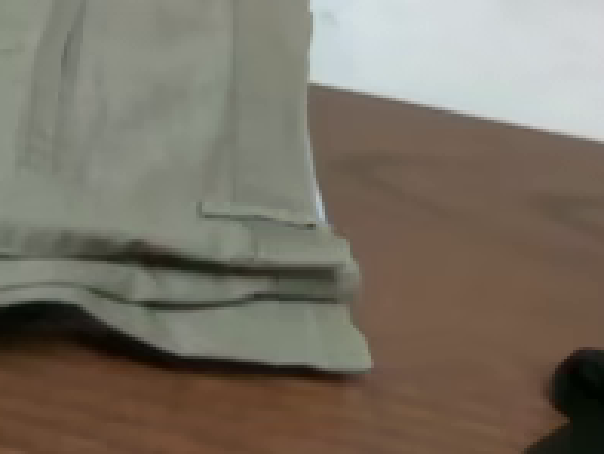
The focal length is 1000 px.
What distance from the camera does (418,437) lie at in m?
0.369

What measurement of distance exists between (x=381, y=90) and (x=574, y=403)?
0.917 feet

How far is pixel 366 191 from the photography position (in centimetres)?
51.8

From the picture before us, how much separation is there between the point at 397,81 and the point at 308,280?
27.0 cm

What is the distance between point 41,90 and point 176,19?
0.307 ft

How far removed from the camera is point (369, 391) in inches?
15.14

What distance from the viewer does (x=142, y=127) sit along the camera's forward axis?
0.390 m

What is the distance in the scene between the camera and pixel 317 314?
385 millimetres

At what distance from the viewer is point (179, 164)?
38.4 cm

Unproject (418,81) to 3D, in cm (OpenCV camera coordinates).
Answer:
(7.3, -9.0, 62.0)

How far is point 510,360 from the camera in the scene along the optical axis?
0.419 metres

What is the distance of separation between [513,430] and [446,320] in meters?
0.069

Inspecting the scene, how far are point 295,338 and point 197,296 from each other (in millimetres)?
42

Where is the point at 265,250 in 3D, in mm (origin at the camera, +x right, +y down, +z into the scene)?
(-13, 9, 367)

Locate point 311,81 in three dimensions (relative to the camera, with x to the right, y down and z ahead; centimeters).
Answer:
(0.7, -9.0, 62.2)

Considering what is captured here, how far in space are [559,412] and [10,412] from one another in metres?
0.209

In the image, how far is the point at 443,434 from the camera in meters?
0.371

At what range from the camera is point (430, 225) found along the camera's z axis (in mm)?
503
